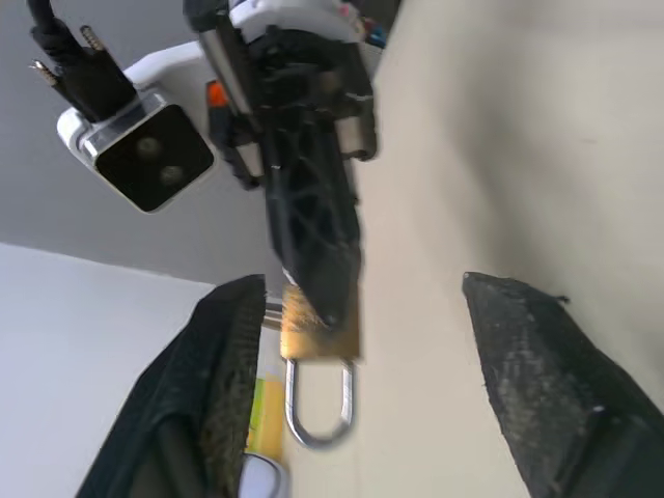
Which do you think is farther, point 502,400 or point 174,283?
point 174,283

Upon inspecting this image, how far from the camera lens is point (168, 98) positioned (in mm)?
158

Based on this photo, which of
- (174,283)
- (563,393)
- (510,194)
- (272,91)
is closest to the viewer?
(563,393)

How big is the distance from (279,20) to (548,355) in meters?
0.140

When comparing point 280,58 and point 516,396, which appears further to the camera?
point 280,58

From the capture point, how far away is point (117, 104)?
152mm

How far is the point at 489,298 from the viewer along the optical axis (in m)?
0.088

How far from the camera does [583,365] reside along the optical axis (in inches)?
2.41

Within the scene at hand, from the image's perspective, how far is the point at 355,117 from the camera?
0.491 ft

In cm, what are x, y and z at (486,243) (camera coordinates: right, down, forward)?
(9.0, -0.5, 23.9)

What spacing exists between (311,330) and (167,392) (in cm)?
6.2

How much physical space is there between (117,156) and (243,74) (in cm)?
6.4

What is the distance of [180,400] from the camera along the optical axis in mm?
59

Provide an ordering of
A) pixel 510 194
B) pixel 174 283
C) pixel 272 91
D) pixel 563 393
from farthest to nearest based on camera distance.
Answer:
pixel 174 283
pixel 510 194
pixel 272 91
pixel 563 393

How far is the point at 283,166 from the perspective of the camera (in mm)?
128

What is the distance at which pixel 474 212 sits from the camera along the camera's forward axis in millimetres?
258

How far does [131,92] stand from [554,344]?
0.532 feet

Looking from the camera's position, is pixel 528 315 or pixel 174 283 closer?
pixel 528 315

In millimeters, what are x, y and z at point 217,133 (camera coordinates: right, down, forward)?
(-42, -43, 147)

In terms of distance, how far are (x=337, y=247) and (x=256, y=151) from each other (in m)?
0.051

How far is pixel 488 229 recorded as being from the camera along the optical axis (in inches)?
9.44

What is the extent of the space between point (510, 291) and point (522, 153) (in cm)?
17.0

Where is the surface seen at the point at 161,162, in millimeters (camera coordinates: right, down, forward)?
(-70, -36, 165)
